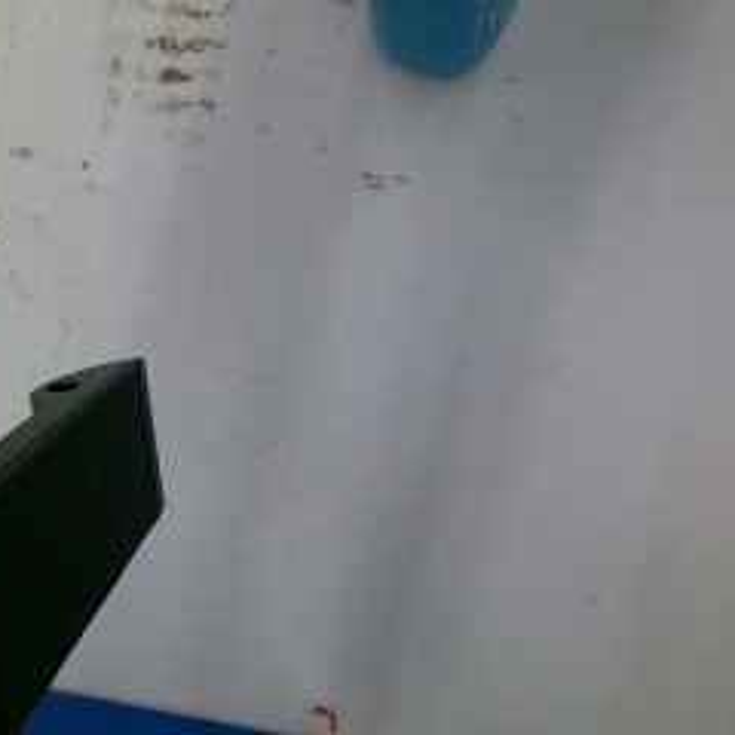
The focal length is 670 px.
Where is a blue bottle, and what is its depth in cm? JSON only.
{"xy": [439, 35], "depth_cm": 20.9}
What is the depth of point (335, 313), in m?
0.233
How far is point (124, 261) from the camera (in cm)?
23.4
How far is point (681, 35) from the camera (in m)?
0.234
